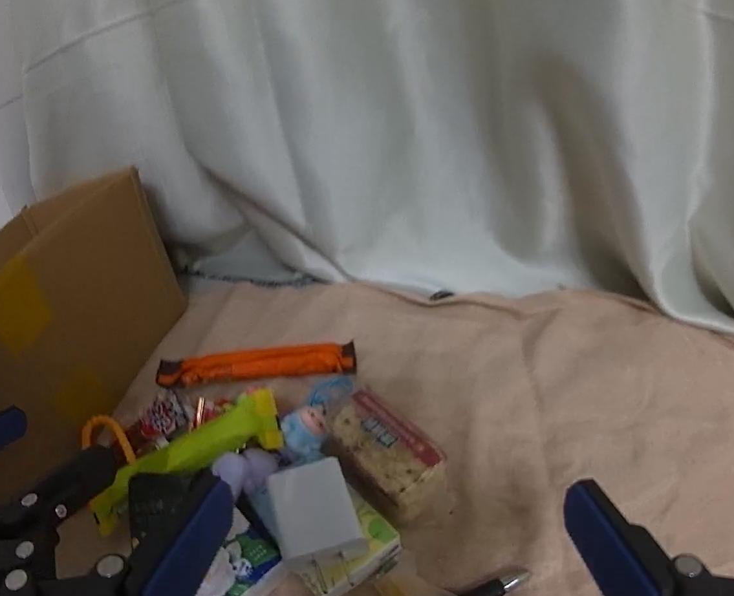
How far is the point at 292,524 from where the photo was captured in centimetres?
15.0

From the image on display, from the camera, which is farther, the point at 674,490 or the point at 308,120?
the point at 308,120

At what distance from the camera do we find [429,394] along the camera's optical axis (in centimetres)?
26.0

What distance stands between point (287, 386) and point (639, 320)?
0.961 feet

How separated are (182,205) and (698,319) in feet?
1.659

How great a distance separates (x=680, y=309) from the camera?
26.5 centimetres

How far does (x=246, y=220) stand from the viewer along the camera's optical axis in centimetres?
40.9

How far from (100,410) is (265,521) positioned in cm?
19.7

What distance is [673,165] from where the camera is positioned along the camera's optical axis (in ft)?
0.684

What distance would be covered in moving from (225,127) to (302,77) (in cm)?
7.3

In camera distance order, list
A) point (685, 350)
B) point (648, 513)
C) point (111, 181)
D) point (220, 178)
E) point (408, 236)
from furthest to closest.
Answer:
point (408, 236)
point (220, 178)
point (111, 181)
point (685, 350)
point (648, 513)

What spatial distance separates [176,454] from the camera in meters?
0.193

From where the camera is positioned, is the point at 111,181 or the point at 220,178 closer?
the point at 111,181

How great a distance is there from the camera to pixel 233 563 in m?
0.155

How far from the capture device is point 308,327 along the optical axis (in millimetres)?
336

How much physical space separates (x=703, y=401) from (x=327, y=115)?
366mm

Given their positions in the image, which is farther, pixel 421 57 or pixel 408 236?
pixel 408 236

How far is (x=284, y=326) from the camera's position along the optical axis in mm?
342

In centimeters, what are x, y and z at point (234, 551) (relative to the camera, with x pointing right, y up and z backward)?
(-7.0, -12.2, -16.0)

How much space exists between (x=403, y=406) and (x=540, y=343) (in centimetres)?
11.7

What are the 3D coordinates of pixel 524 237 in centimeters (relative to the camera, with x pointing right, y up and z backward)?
(14.3, 6.0, -34.5)

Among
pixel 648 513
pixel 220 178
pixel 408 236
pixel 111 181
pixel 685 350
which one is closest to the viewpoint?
pixel 648 513

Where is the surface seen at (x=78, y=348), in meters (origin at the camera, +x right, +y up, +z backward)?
(-0.227, -0.028, -0.250)
